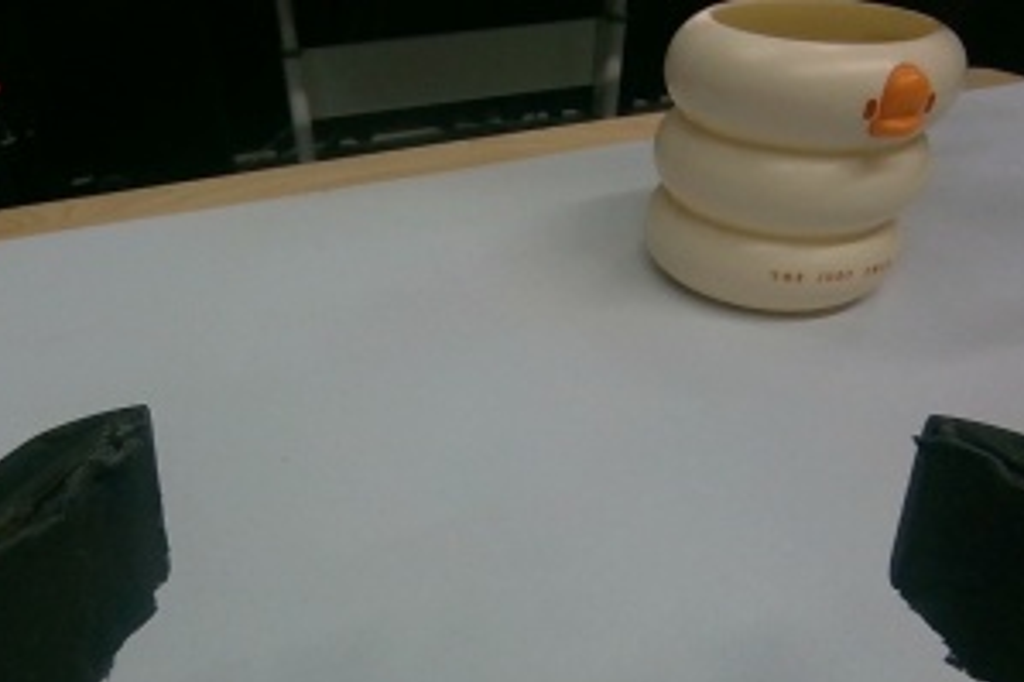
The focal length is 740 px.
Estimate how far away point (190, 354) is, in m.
0.28
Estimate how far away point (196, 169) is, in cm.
170.6
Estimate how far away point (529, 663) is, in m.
0.18
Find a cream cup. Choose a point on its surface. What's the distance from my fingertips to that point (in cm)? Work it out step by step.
Where the fingertips would meet: at (526, 455), depth ~ 11.2 cm
Cream cup: at (765, 190), depth ~ 26.2 cm
Forward = object depth - fingertip depth = 26.2 - 11.2 = 15.0 cm
Right of the fingertips ~ 9.9 cm
Down from the fingertips ~ -8.5 cm
Total distance = sqrt(forward**2 + right**2 + down**2) = sqrt(15.0**2 + 9.9**2 + (-8.5)**2) = 19.9 cm
